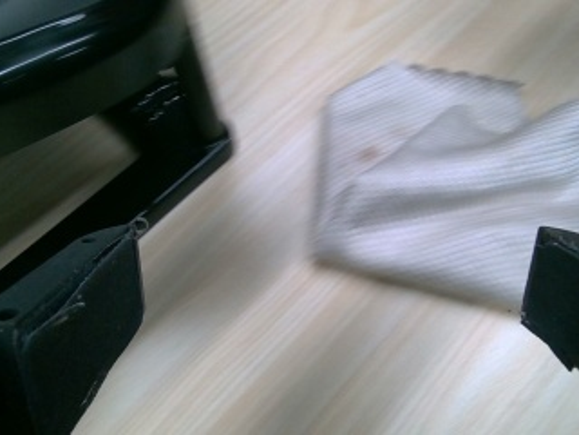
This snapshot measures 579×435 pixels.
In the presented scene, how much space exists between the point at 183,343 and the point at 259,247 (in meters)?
0.055

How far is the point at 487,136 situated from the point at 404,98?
51 millimetres

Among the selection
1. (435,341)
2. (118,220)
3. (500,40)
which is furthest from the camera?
(500,40)

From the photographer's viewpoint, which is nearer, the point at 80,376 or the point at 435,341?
the point at 80,376

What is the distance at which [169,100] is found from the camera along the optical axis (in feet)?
0.712

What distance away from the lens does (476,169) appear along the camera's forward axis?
0.206m

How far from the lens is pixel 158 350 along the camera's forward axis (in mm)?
173

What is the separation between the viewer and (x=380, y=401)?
0.161 meters

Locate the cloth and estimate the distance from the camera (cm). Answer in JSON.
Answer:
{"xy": [464, 198], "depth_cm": 19.9}

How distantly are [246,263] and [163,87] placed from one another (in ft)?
0.365

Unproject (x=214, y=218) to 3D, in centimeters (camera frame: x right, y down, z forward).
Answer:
(-3.8, 0.0, 19.9)

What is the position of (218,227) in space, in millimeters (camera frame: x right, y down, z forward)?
(-36, 5, 197)

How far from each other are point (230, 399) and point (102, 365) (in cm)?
10.1

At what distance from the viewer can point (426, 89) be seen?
0.755 feet

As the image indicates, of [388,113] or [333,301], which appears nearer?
[333,301]

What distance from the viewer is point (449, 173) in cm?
20.6

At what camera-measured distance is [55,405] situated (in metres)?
0.062

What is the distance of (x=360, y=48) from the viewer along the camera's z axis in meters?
0.246
